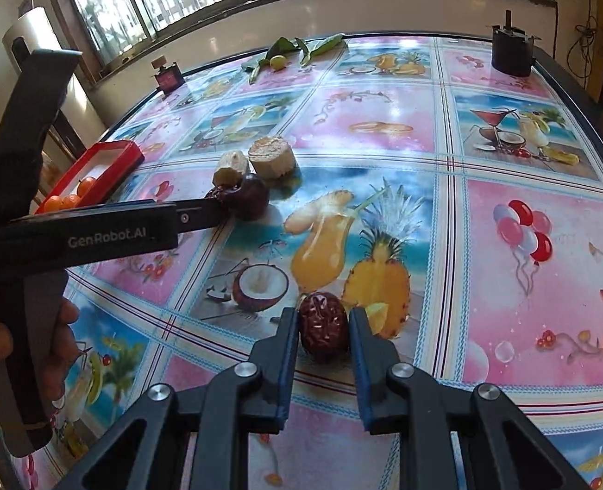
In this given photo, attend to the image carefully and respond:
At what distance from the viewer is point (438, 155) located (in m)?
0.170

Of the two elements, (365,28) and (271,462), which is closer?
(271,462)

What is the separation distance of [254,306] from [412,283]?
0.255 ft

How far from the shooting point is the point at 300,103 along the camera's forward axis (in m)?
0.265

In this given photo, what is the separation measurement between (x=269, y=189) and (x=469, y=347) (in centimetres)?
15.4

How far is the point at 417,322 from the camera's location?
112 mm

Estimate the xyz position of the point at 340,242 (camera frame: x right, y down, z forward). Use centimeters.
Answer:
(2.1, -0.1, 14.9)

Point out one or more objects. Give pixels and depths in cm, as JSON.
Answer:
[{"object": "plum", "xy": [250, 197], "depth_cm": 16.3}]

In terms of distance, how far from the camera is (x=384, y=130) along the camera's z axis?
201mm

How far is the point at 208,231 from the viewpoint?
0.603 ft

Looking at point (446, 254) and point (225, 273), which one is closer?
point (446, 254)

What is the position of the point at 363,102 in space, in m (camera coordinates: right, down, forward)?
(0.056, -0.133, 0.237)

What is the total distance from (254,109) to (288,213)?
176 mm

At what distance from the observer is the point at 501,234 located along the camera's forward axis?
123 mm

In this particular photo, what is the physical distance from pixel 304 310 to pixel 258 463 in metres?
0.072

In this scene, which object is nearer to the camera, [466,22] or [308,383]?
[308,383]

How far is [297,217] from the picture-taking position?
0.169 metres

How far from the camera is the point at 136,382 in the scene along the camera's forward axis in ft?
0.427
